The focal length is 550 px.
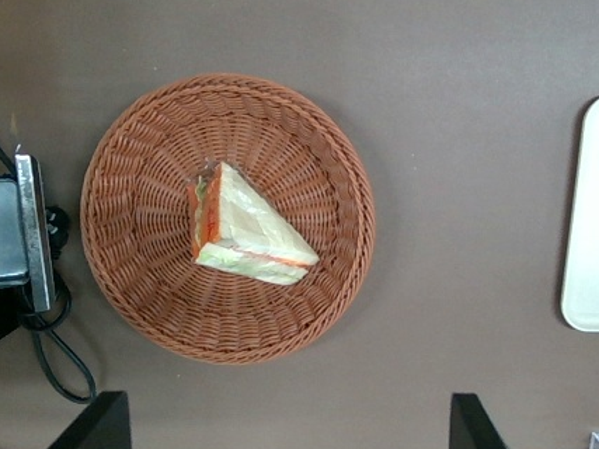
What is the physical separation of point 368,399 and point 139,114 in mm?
401

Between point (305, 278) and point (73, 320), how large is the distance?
0.268 metres

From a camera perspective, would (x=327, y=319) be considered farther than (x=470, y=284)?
No

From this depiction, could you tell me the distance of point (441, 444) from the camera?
641 mm

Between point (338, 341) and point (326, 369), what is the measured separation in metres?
0.038

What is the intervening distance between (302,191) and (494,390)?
32.7 cm

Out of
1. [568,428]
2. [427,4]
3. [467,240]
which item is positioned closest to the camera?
[427,4]

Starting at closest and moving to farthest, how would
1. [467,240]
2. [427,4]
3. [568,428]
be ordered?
[427,4] → [467,240] → [568,428]

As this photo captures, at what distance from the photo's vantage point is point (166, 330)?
1.892 feet

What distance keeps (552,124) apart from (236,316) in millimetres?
399

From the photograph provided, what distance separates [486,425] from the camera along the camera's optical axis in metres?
0.123

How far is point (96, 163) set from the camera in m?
0.539

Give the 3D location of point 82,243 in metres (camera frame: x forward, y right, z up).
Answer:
(0.611, -0.237, -0.021)

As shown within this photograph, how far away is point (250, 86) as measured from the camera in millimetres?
516

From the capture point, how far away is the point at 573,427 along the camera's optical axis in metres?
0.629

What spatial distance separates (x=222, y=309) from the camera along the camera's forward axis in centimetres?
60.4

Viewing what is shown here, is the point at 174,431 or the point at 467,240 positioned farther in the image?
the point at 174,431

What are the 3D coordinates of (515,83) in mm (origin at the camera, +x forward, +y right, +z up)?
(557, 227, 148)

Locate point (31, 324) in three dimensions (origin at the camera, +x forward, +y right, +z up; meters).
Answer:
(0.610, -0.291, -0.109)

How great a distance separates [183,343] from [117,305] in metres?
0.077

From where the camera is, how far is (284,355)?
0.627 m

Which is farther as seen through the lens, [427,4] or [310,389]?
[310,389]

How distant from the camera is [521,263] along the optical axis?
594 mm
